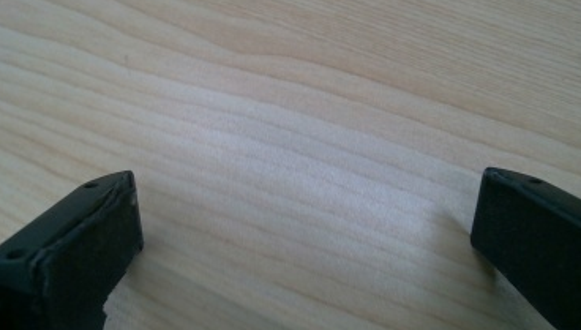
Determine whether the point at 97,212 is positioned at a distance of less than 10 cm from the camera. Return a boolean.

True

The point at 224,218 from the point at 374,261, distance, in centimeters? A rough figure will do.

Best guess: 4 cm.

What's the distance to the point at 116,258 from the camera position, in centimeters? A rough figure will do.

The point at 116,258 sits about 7 cm away.

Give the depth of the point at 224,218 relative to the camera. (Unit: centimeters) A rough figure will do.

About 10 cm from the camera.

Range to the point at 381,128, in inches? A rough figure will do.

About 5 in.

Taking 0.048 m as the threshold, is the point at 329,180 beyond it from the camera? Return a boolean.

True

